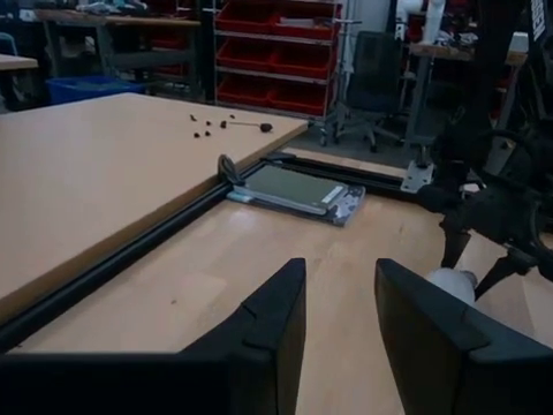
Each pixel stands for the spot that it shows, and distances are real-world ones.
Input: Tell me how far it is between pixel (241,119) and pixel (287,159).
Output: 0.418 metres
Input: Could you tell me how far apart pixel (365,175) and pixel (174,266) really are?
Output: 0.433 metres
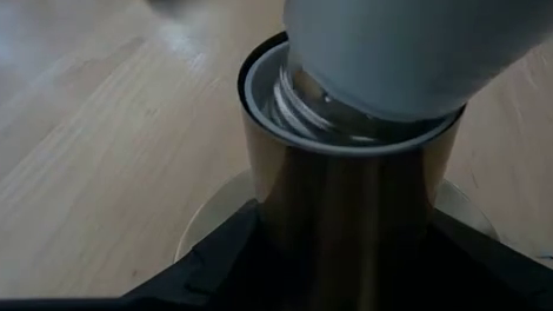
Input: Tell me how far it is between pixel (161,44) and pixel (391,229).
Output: 0.216 metres
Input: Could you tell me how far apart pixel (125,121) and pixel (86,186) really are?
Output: 0.042 metres
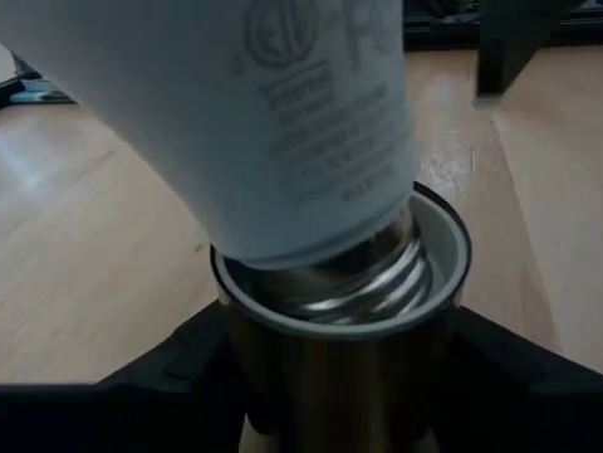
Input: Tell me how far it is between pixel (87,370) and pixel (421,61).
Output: 0.390 metres
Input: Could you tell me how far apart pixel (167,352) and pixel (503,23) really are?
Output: 0.090 metres
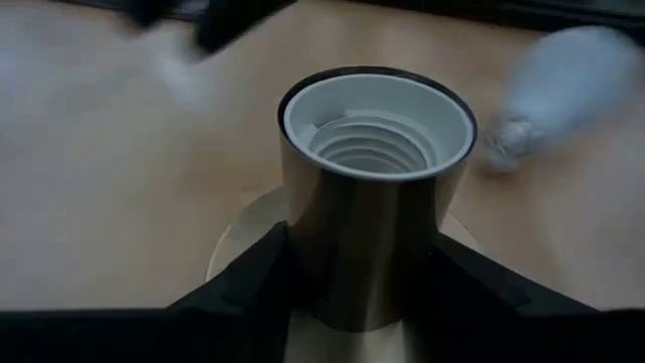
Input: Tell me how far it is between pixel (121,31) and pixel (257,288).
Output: 0.295 metres
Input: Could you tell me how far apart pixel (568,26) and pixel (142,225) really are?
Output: 0.491 metres
